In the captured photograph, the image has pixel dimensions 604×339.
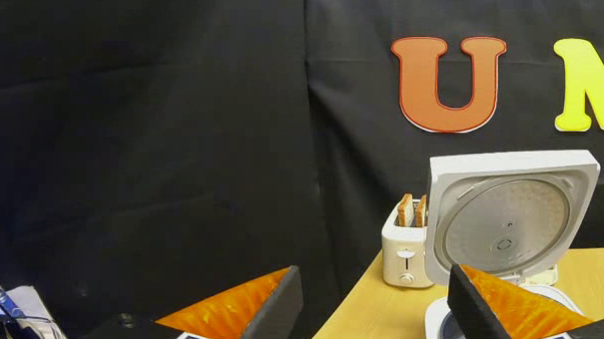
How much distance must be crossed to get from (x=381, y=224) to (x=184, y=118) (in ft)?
2.15

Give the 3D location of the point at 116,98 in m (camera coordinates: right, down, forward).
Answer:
(-0.374, -0.136, 0.534)

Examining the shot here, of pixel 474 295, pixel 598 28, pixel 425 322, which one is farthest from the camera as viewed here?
pixel 598 28

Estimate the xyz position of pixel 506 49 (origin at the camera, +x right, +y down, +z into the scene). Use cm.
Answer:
(51.4, -34.8, 63.7)

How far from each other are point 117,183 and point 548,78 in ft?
3.41

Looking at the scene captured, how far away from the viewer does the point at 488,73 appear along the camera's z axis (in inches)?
26.77

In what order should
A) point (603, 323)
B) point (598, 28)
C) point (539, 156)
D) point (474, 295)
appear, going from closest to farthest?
point (603, 323) → point (474, 295) → point (539, 156) → point (598, 28)

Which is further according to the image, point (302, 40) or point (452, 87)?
point (302, 40)

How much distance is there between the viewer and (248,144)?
767 mm

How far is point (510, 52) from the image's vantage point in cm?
63.4

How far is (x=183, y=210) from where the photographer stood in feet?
2.22

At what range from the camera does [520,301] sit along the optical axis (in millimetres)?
93

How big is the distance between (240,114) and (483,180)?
1.897ft

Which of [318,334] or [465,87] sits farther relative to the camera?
[465,87]

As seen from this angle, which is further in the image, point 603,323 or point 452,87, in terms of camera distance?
point 452,87

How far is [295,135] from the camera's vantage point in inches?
33.95

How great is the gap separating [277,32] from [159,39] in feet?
1.08

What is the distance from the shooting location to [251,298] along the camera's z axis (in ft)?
0.41

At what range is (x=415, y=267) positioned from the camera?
59.8 centimetres

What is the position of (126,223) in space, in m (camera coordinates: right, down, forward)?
(-0.373, 0.136, 0.585)

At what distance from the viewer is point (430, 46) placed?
0.73 meters

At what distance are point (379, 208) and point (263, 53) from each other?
59.8cm

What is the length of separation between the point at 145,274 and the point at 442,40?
38.61 inches
